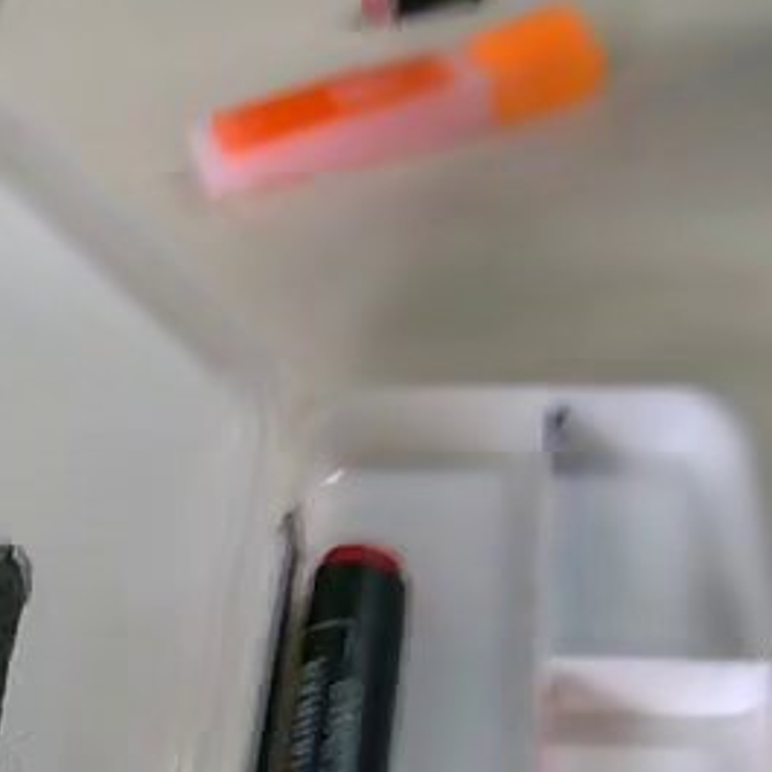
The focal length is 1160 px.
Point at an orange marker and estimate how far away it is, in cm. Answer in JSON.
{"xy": [537, 62], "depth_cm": 30.3}
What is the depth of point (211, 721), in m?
0.187
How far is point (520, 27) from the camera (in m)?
0.309
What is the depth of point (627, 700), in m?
0.194
